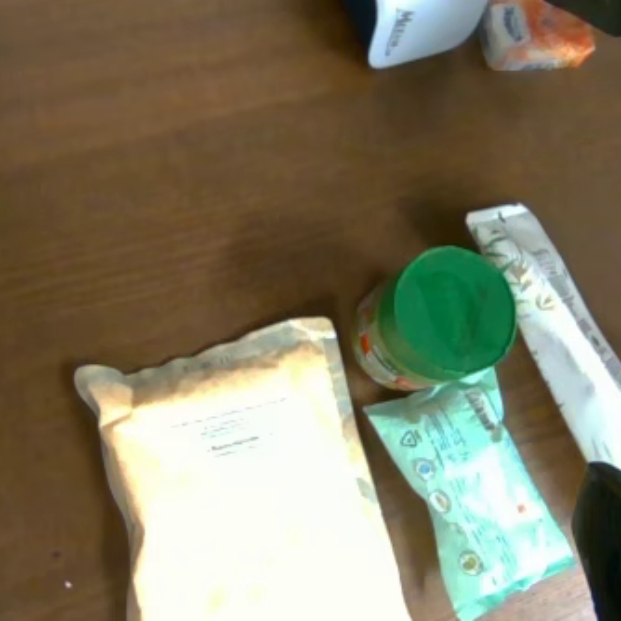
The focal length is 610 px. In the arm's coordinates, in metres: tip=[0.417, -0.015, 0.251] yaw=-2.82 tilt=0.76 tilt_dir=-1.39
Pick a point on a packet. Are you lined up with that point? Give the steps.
Packet: at (235, 460)
Going straight down, the gripper lands at: (217, 479)
Gap right in the picture ≈ 0.009 m
Gap up in the picture ≈ 0.009 m
Picture right, in the arm's axes = (cos(yaw), sin(yaw)) = (cos(-2.82), sin(-2.82)) = (-0.949, -0.316)
Picture up, in the arm's axes = (-sin(yaw), cos(yaw)) = (0.316, -0.949)
Move = gap right × picture right + gap up × picture up = 0.009 × (-0.949, -0.316) + 0.009 × (0.316, -0.949) = (-0.006, -0.011) m
New position = tip + move = (0.417, -0.015) + (-0.006, -0.011) = (0.411, -0.026) m
Distance to move = √((-0.006)² + (-0.011)²) = 0.013 m
Lined up (within 0.02 m)? 0.013 < 0.02, so yes
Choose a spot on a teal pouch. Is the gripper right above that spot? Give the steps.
Teal pouch: at (504, 549)
Going straight down, the gripper lands at: (217, 479)
Gap right in the picture ≈ 0.153 m
Gap up in the picture ≈ -0.036 m
Picture right, in the arm's axes = (cos(yaw), sin(yaw)) = (cos(-2.82), sin(-2.82)) = (-0.949, -0.316)
Picture up, in the arm's axes = (-sin(yaw), cos(yaw)) = (0.316, -0.949)
Move = gap right × picture right + gap up × picture up = 0.153 × (-0.949, -0.316) + (-0.036) × (0.316, -0.949) = (-0.157, -0.014) m
New position = tip + move = (0.417, -0.015) + (-0.157, -0.014) = (0.260, -0.029) m
Distance to move = √((-0.157)² + (-0.014)²) = 0.158 m
Lined up (within 0.02 m)? 0.158 ≥ 0.02, so no
